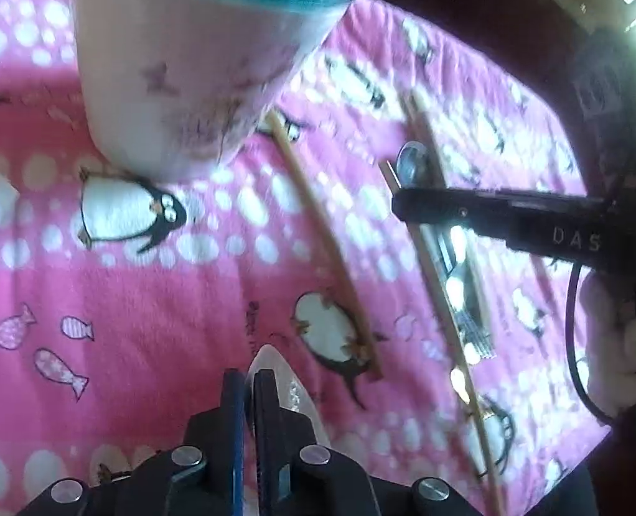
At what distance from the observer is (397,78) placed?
33.5cm

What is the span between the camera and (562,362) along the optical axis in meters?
0.283

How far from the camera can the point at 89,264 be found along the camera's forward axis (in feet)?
0.454

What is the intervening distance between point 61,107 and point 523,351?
1.125ft

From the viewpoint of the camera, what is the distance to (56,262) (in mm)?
131

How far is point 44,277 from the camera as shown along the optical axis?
126mm

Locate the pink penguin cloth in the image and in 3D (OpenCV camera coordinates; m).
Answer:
(139,319), at (-0.071, 0.024, 0.139)

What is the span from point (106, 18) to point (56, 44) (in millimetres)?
138

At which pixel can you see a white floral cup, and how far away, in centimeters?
(201, 70), 11.7 centimeters

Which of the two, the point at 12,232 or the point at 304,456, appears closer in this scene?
the point at 304,456

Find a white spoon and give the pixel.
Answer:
(289, 390)

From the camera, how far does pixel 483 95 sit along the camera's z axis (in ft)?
1.297

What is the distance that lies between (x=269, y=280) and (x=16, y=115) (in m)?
0.165

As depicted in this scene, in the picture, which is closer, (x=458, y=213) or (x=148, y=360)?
(x=148, y=360)

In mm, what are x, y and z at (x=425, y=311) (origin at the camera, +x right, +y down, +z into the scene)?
(64, 30, 220)

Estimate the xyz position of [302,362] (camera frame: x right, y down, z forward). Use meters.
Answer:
(-0.006, 0.046, 0.167)

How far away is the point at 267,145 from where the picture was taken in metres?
0.221

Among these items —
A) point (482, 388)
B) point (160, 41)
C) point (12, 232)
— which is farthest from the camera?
point (482, 388)

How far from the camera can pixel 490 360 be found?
231mm

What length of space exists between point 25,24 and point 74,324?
0.694 ft
